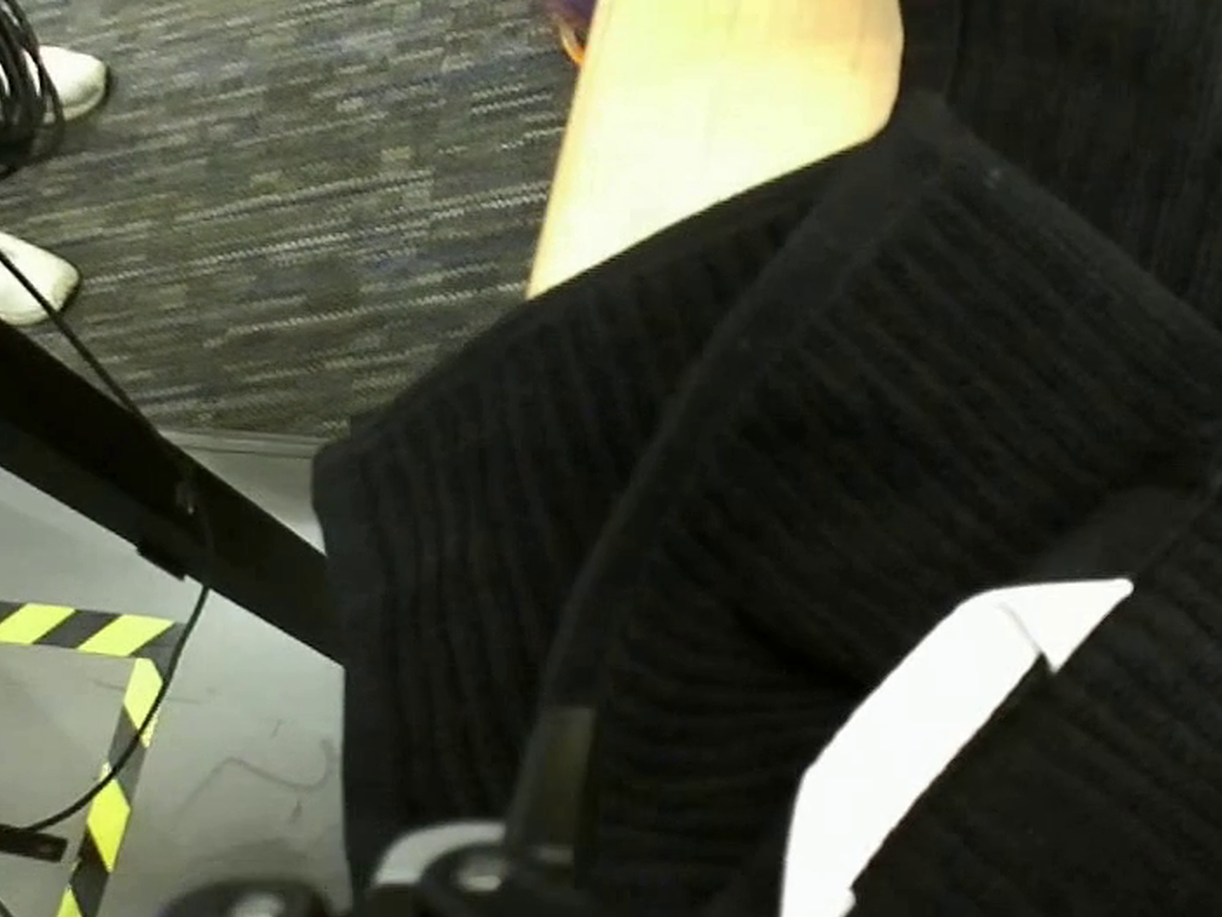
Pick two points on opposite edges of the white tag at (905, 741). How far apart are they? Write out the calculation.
Actual size ≈ 1.5 cm
Opposite edges: (862, 704), (942, 773)
Apparent size = sqrt((942 - 862)^2 + (773 - 704)^2) = 106 px
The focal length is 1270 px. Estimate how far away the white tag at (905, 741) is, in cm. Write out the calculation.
Distance = focal length * actual size / apparent size = 1270 * 1.5 / 106 = 18.0 cm
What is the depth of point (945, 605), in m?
0.211
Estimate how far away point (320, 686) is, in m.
1.400
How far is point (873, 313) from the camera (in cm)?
21.1
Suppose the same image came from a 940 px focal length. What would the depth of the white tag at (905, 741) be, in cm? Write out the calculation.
Distance = focal length * actual size / apparent size = 940 * 1.5 / 106 = 13.3 cm
